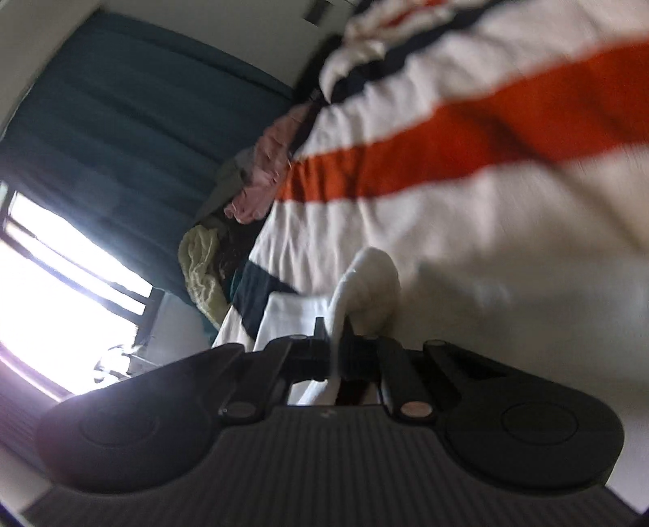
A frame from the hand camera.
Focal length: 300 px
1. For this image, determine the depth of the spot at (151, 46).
The camera is 1.36 meters from the spot at (151, 46).
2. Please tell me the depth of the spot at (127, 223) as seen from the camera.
Approximately 1.36 meters.
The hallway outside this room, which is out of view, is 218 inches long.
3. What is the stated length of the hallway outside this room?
The hallway is stated to be 218 inches long.
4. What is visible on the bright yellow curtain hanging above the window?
The curtain is dark blue rather than bright yellow.
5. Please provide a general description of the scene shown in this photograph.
The photograph shows a tilted view of a room in which a large striped fabric in off-white, orange-red and dark navy fills much of the frame. A dark blue curtain hangs beside a bright window on the left, and a pile of assorted cloth items lies near it. The black parts of a gripper extend across the bottom of the view.
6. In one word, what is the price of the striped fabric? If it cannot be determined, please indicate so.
Unknown
